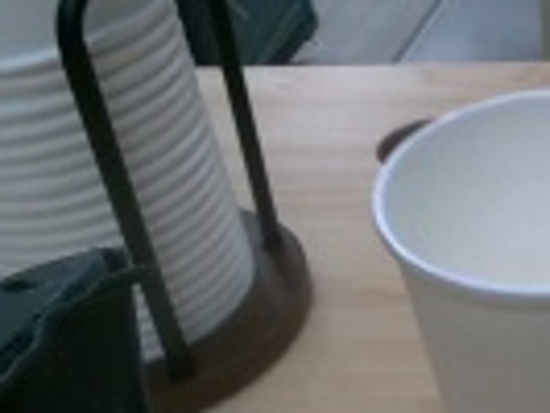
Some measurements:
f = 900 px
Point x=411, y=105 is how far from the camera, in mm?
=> Approximately 423 millimeters
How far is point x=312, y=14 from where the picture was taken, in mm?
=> Approximately 2270 millimeters
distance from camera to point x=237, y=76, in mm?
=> Approximately 293 millimeters
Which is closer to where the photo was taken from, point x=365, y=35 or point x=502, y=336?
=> Point x=502, y=336
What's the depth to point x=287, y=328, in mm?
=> Approximately 292 millimeters
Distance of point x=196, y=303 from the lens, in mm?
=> Approximately 285 millimeters
